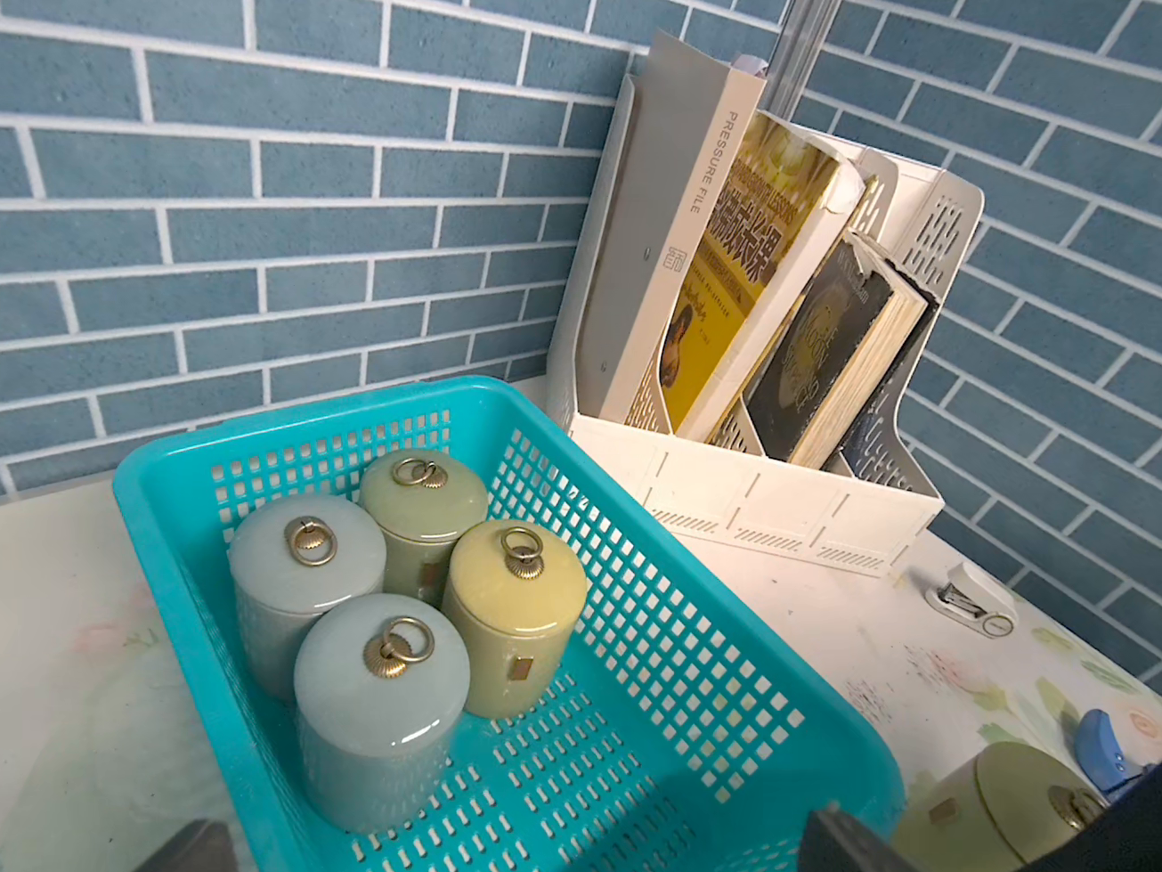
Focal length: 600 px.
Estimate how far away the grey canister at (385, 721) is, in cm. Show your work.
Physical span: about 10.9 cm
Opposite edges: (375, 595), (394, 826)
Span in the image = sqrt((394 - 375)^2 + (826 - 595)^2) = 232 px
Depth = focal length * physical span / span in the image = 600 * 10.9 / 232 = 28.2 cm
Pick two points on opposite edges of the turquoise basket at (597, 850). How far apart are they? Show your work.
Physical span: about 26.1 cm
Opposite edges: (235, 804), (746, 607)
Span in the image = sqrt((746 - 235)^2 + (804 - 607)^2) = 548 px
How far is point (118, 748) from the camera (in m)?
0.316
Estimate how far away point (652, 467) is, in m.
0.486
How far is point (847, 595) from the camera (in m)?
0.539
